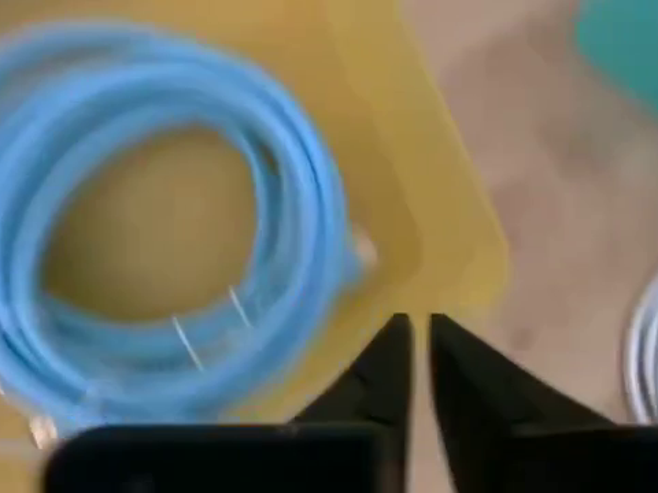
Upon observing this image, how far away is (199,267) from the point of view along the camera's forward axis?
0.193 metres

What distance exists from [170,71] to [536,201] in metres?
0.165

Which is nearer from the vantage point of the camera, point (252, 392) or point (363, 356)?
point (363, 356)

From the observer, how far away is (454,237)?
0.660 feet

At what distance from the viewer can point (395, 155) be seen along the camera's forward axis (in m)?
0.198

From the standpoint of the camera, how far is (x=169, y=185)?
19.2 cm

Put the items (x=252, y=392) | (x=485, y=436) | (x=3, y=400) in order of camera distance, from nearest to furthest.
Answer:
(x=485, y=436)
(x=252, y=392)
(x=3, y=400)

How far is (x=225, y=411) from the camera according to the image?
0.164 metres

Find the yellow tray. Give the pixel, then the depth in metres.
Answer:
[385, 163], 0.198 metres

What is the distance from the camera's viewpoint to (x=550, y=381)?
0.677ft

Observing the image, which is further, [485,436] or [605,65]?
[605,65]

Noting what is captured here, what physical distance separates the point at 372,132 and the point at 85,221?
0.409ft

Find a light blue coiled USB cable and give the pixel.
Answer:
(139,206)

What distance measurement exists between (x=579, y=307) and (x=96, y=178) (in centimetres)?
22.5

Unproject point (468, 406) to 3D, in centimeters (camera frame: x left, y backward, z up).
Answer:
(-2.3, -7.1, -2.6)

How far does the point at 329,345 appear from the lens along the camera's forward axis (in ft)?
0.654

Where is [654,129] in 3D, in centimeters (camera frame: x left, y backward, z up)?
(-16.3, -20.5, 5.9)

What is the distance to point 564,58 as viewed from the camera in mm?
201

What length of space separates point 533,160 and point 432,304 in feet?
0.275
